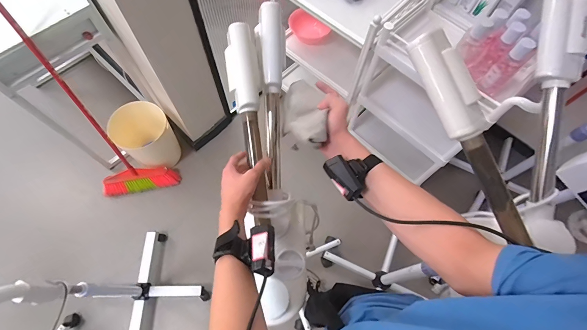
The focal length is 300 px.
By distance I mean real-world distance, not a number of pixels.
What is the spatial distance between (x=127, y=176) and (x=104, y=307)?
0.594 metres

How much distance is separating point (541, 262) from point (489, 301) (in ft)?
0.193

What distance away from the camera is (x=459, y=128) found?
432 millimetres

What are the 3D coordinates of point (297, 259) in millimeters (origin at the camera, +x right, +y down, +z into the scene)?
(8, 191, 610)

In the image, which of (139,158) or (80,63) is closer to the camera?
(139,158)

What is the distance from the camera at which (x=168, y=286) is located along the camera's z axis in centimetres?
135.9

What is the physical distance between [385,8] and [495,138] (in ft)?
3.339

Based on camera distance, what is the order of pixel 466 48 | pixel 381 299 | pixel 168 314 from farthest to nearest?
pixel 168 314
pixel 466 48
pixel 381 299

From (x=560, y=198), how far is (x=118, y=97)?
81.80 inches

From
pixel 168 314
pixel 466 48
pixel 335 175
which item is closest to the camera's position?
pixel 335 175

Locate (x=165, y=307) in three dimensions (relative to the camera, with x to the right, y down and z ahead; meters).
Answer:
(-0.569, 0.631, 1.331)

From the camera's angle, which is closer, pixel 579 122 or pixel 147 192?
pixel 579 122

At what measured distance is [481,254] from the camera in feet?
1.167

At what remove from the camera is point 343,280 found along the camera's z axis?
139.8cm

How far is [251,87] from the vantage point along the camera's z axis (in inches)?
21.70

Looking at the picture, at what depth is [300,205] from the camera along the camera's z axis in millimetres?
653

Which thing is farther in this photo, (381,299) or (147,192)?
(147,192)

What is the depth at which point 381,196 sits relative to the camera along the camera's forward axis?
0.457 m

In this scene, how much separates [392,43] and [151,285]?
138.7cm

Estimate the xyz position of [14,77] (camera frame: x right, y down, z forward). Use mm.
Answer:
(-932, -292, 998)

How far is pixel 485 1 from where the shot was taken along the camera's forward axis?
1090 millimetres

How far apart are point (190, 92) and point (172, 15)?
347mm

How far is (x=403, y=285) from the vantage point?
51.33 inches
